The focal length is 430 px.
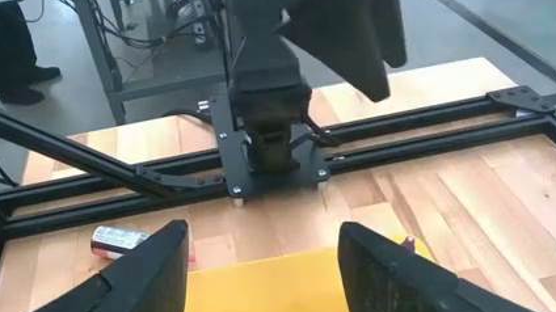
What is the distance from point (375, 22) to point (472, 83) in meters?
0.440

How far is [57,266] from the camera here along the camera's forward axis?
0.461 metres

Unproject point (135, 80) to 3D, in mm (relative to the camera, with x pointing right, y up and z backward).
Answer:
(-652, 345, -1895)

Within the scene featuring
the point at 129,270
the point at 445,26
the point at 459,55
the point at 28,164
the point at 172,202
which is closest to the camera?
the point at 129,270

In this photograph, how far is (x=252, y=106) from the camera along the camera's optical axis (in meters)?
0.454

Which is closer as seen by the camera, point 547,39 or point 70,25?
point 547,39

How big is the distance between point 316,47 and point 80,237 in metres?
0.385

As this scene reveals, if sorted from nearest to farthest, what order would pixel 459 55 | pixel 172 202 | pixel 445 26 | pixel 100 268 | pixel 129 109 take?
pixel 100 268 < pixel 172 202 < pixel 129 109 < pixel 459 55 < pixel 445 26

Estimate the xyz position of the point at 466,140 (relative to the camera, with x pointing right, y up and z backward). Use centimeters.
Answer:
(24.2, 1.9, -58.8)

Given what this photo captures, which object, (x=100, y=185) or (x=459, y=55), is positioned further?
(x=459, y=55)

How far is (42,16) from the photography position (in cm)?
301.3

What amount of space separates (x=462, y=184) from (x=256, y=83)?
286 mm

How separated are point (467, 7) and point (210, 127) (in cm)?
268.8

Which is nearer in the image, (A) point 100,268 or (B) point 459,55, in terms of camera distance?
(A) point 100,268

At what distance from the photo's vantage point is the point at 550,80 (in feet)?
7.204

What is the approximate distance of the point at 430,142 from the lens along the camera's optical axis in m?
0.582

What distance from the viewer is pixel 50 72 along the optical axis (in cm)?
235.1

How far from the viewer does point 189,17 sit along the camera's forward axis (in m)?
2.302

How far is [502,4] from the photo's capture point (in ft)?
9.303

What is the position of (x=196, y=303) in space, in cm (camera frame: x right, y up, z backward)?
(-8.5, -15.2, -42.6)

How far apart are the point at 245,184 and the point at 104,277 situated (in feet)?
1.483

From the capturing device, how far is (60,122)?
204.1 centimetres

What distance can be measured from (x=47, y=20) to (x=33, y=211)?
9.861 ft
